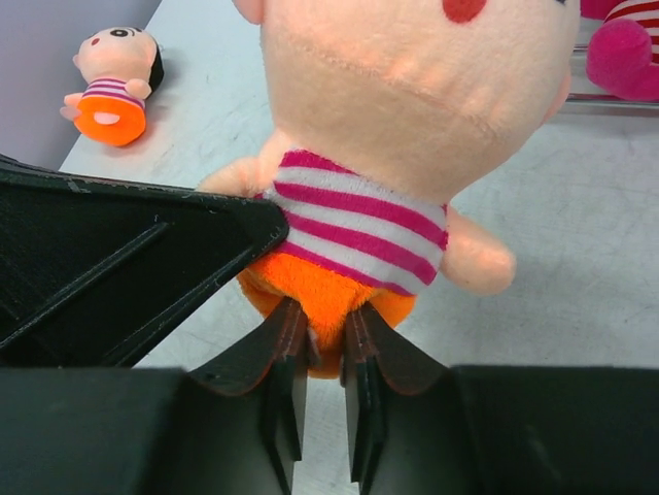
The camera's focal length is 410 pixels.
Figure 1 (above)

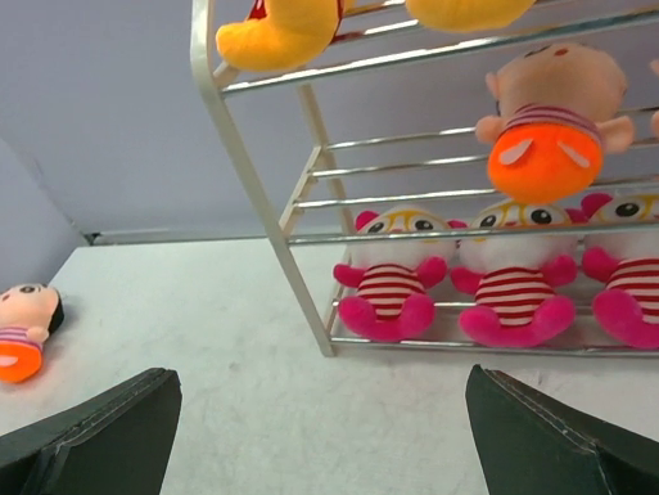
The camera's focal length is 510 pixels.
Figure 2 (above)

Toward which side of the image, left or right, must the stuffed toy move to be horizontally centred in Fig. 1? Right
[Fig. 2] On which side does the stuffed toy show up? Right
